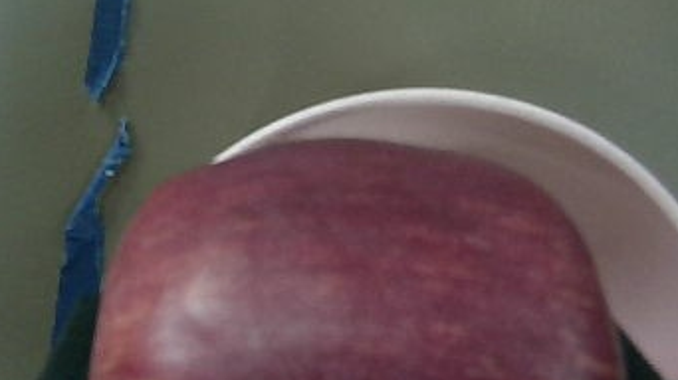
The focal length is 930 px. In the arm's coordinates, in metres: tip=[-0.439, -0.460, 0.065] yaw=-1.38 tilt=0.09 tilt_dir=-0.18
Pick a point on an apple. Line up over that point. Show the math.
Apple: pixel (357, 359)
Spot straight below the gripper: (330, 339)
Offset right in the image ~ 0.001 m
Offset up in the image ~ 0.014 m (as if seen from straight overhead; perspective puts the point's pixel below the landing spot)
Image right, in the arm's axes = (cos(yaw), sin(yaw)) = (cos(-1.38), sin(-1.38)) = (0.190, -0.982)
Image up, in the arm's axes = (-sin(yaw), cos(yaw)) = (0.982, 0.190)
Move = offset right * image right + offset up * image up = 0.001 * (0.190, -0.982) + 0.014 * (0.982, 0.190) = (0.014, 0.002) m
New position = tip + move = (-0.439, -0.460) + (0.014, 0.002) = (-0.425, -0.458) m
Length of the move = sqrt(0.014**2 + 0.002**2) = 0.014 m
Lined up already (within 0.02 m)? 0.014 < 0.02, so yes
